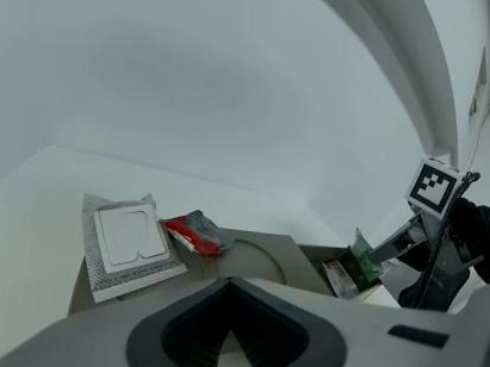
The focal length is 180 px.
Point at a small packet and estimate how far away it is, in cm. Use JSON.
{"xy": [186, 230], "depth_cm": 14.9}
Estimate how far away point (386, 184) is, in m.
0.803
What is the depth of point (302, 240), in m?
0.401
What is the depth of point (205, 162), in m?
0.450
